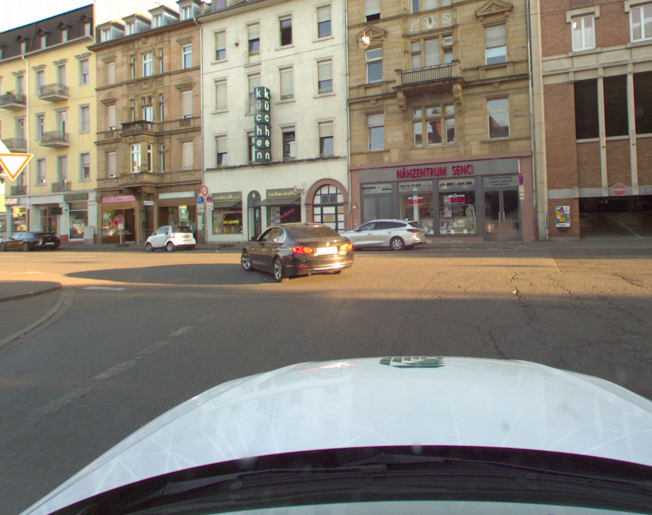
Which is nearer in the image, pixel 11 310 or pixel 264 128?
pixel 11 310

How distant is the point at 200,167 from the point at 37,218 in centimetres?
2024

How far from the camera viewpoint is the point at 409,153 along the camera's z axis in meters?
21.4

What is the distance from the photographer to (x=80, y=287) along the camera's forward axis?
471 inches

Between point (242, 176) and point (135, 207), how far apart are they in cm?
1045

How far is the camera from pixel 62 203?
38052 millimetres

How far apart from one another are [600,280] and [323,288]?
5.77 metres

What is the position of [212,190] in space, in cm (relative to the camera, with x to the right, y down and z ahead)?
(-766, -479, 2931)

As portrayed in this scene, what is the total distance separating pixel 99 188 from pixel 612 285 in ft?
124

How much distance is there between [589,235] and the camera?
18259 mm

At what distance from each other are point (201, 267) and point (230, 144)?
16048mm

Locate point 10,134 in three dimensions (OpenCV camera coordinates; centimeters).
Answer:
(-2823, -1153, 4158)

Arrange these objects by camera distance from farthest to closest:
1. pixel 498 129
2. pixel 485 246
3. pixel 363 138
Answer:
pixel 498 129 → pixel 363 138 → pixel 485 246

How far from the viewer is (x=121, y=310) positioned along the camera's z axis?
8.43 m

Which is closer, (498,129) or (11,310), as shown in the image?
(11,310)

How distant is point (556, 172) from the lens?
57.2 ft

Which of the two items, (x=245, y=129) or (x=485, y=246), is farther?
(x=245, y=129)

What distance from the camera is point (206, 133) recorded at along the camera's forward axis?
29201mm

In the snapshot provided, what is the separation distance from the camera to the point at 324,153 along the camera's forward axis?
84.5 ft

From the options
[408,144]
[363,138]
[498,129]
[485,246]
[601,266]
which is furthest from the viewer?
[498,129]

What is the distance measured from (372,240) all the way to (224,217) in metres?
14.9

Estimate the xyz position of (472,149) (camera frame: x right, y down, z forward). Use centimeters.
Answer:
(792, -568, 1948)

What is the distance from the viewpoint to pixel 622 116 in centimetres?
2286
